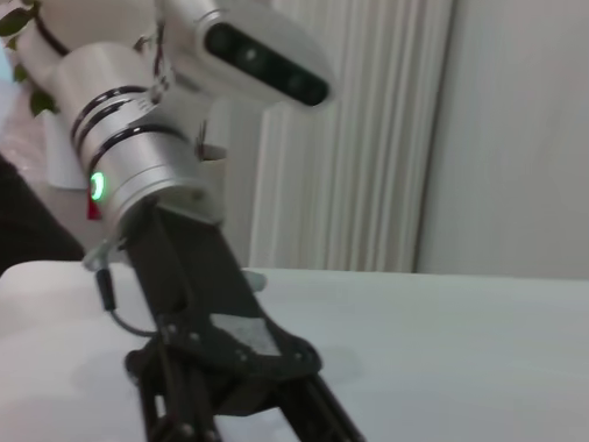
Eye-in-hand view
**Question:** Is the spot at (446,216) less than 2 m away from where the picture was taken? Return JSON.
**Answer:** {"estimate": true}

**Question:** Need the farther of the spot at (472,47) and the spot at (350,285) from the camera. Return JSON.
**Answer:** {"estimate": "spot at (472,47)"}

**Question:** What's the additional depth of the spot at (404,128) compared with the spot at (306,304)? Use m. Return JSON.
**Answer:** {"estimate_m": 1.15}

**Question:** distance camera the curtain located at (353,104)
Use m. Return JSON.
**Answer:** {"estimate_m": 1.69}

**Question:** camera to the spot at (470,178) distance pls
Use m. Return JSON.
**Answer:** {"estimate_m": 1.51}

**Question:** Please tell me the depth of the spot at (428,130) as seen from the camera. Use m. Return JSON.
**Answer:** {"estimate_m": 1.73}

